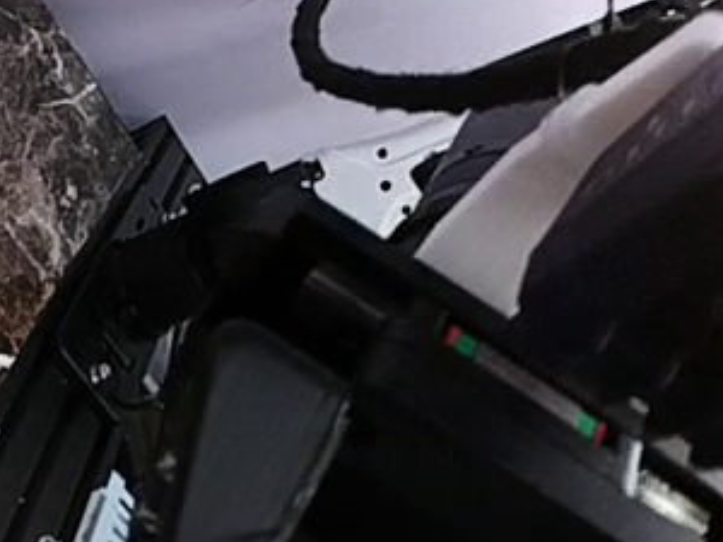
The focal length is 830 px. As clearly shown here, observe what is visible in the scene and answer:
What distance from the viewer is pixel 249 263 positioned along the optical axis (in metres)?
0.13

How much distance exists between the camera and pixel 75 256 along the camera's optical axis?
0.49 metres

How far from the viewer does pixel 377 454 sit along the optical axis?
121mm

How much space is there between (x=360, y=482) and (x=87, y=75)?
52.6cm

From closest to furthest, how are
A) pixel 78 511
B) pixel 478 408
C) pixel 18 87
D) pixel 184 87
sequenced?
pixel 478 408 → pixel 78 511 → pixel 18 87 → pixel 184 87

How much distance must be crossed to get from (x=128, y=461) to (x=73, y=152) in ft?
0.69

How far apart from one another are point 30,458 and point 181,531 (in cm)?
31.8

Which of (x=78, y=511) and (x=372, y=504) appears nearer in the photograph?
(x=372, y=504)

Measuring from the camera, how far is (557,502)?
0.378 ft

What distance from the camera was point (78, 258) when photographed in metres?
0.49

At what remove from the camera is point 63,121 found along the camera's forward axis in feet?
1.73

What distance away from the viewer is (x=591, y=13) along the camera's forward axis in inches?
24.72

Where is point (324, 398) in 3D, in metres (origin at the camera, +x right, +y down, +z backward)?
(-0.005, 0.017, -0.110)

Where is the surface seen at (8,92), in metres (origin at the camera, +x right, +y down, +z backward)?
(-0.216, -0.115, -0.474)

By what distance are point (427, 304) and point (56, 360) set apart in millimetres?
347

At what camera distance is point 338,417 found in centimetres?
11.0

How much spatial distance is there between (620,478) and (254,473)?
58mm

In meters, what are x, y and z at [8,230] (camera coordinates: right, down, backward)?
(-0.194, -0.025, -0.428)

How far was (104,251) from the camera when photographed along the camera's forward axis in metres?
0.51

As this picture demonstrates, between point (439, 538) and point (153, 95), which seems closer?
point (439, 538)

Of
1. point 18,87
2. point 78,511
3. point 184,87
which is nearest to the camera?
point 78,511

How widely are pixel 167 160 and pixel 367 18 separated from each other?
0.20 metres
